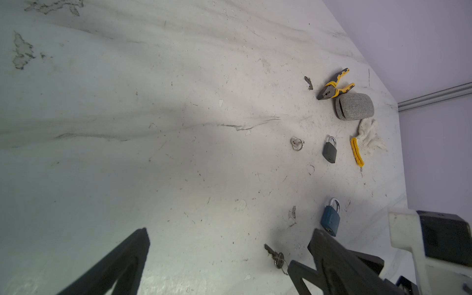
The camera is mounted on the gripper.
> In the camera's view, which way, right or left, should the grey pouch be pushed to move it toward the gripper?
Left.
> Would the blue padlock mostly fit inside a crop of the image's left half?
No.
> To tow the grey pouch toward the nearer side edge of the picture, do you pull it left?
No.
> I want a half-size crop that includes the blue padlock. Which half do I discard, left or right?
Left.
